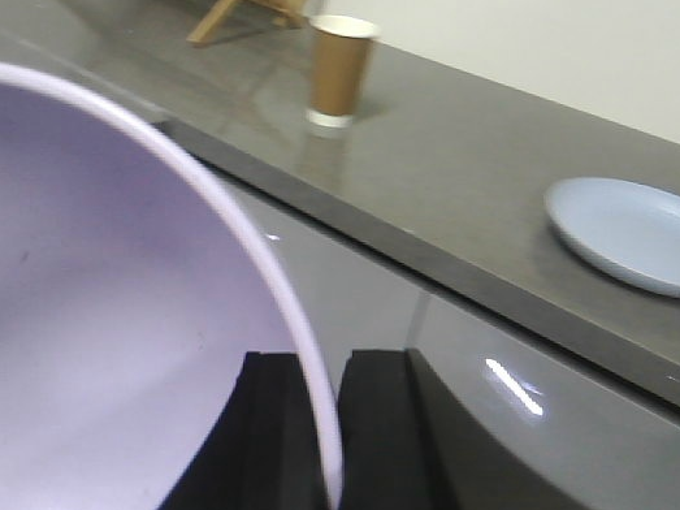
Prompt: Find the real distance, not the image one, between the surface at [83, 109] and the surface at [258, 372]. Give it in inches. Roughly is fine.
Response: Approximately 2 in.

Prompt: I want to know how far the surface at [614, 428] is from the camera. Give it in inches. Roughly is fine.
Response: Approximately 25 in.

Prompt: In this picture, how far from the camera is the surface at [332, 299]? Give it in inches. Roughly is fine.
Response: Approximately 31 in.

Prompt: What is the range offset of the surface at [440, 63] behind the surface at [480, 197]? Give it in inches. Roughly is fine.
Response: Approximately 18 in.

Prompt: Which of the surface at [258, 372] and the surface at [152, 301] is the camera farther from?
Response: The surface at [152, 301].

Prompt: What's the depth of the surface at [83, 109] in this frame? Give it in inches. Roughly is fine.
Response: Approximately 4 in.

